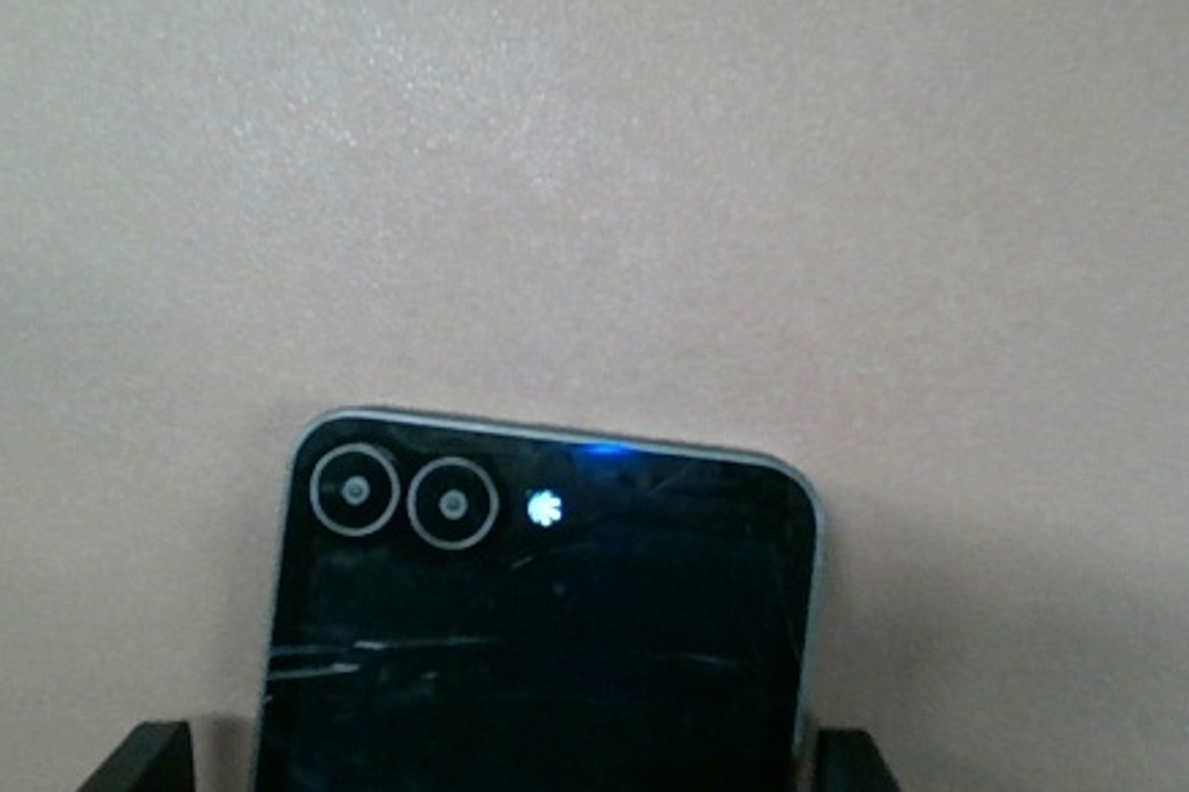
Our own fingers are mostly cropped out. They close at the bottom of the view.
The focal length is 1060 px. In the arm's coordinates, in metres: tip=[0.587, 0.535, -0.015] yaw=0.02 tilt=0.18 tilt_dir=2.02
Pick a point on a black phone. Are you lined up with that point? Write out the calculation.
Black phone: at (526, 725)
Where the gripper would land: (514, 754)
Gap right in the picture: about 0.005 m
Gap up in the picture: about 0.012 m
Picture right, in the arm's axes = (cos(yaw), sin(yaw)) = (cos(0.02), sin(0.02)) = (1.000, 0.020)
Picture up, in the arm's axes = (-sin(yaw), cos(yaw)) = (-0.020, 1.000)
Move = gap right * picture right + gap up * picture up = 0.005 * (1.000, 0.020) + 0.012 * (-0.020, 1.000) = (0.005, 0.012) m
Target = tip + move = (0.587, 0.535) + (0.005, 0.012) = (0.592, 0.547) m
Distance to move = sqrt(0.005^2 + 0.012^2) = 0.013 m
Lined up (within 0.02 m)? 0.013 < 0.02, so yes
